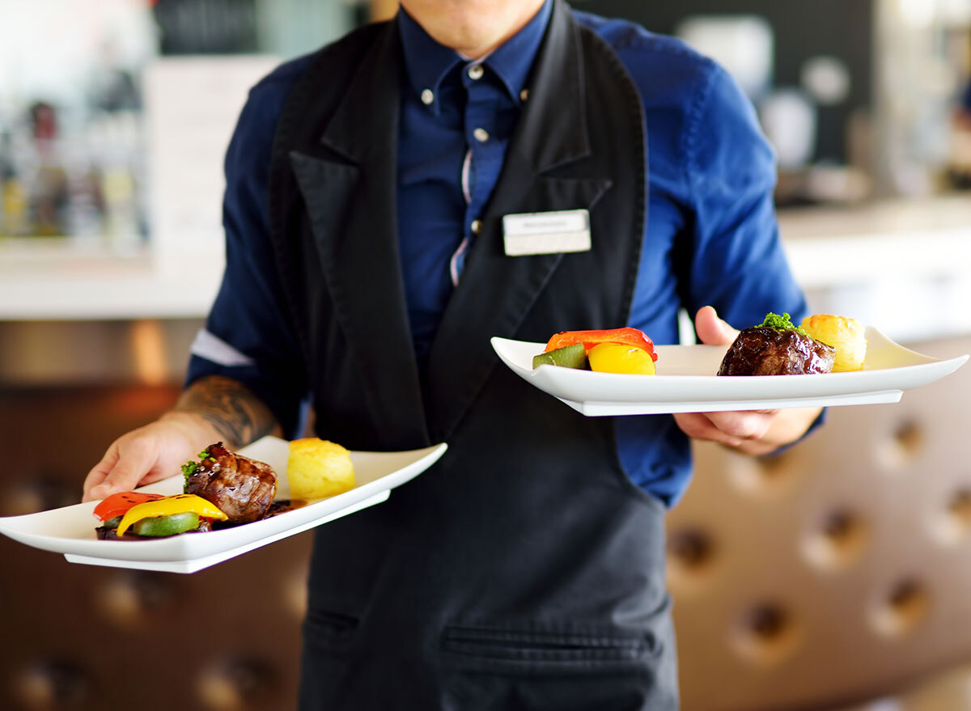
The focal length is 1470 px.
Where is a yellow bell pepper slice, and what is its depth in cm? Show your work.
Location: (170, 509)
Edges: (121, 517), (213, 504)
Span in pixels = √((213 - 121)² + (517 - 504)²) = 93 px
True span ≈ 6.6 cm
Distance from the camera = focal length × true span / span in pixels = 1470 × 6.6 / 93 = 104.3 cm
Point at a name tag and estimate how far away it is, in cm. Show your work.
Location: (547, 232)
Edges: (502, 235), (589, 229)
Span in pixels = √((589 - 502)² + (235 - 229)²) = 87 px
True span ≈ 7.5 cm
Distance from the camera = focal length × true span / span in pixels = 1470 × 7.5 / 87 = 126.7 cm
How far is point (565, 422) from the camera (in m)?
1.29
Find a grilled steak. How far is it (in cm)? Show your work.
Location: (776, 353)
Edges: (725, 353), (835, 353)
Span in pixels = 835 - 725 = 110 px
True span ≈ 8.3 cm
Distance from the camera = focal length × true span / span in pixels = 1470 × 8.3 / 110 = 110.9 cm
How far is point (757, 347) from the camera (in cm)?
111.5
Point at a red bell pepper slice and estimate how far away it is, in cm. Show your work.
Location: (603, 338)
Edges: (549, 339), (652, 341)
Span in pixels = √((652 - 549)² + (341 - 339)²) = 103 px
True span ≈ 7.9 cm
Distance from the camera = focal length × true span / span in pixels = 1470 × 7.9 / 103 = 112.7 cm
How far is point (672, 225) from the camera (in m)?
1.28
